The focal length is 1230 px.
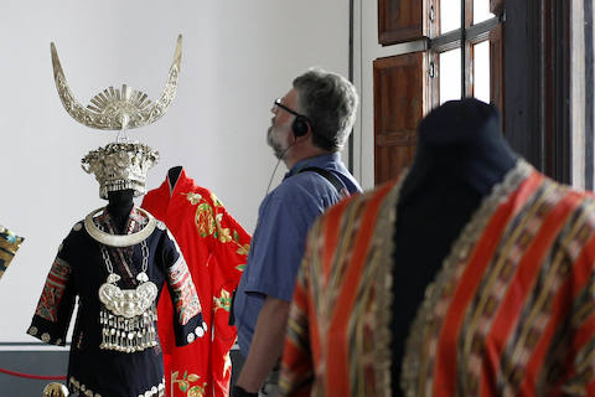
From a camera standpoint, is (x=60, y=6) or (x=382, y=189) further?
(x=60, y=6)

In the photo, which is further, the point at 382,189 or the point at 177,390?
the point at 177,390

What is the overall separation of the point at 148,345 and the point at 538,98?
2.17 metres

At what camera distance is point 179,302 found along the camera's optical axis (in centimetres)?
478

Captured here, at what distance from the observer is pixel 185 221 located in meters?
6.22

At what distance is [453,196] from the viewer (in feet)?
5.65

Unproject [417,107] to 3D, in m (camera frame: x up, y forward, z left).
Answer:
(0.56, 7.55, -0.73)

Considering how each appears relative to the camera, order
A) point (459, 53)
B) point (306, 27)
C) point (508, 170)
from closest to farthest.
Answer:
point (508, 170), point (459, 53), point (306, 27)

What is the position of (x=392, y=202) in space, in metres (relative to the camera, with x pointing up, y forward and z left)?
(-0.01, 1.75, -0.14)

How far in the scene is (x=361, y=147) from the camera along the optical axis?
8.68 meters

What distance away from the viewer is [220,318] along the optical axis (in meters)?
6.08

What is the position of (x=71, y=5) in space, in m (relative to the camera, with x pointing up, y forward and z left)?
(1.39, 9.04, 1.64)

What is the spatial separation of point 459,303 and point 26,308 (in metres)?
7.61

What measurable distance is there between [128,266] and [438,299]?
123 inches

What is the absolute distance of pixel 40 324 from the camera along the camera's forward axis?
4625mm

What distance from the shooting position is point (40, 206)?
8.92 meters

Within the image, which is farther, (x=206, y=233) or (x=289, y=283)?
(x=206, y=233)

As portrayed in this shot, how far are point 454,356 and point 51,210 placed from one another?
7603 millimetres

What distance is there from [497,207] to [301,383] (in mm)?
426

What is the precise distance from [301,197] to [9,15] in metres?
6.60

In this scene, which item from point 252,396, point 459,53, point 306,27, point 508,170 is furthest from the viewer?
point 306,27

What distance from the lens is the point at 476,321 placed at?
157cm

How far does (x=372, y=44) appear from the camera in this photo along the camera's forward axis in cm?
872
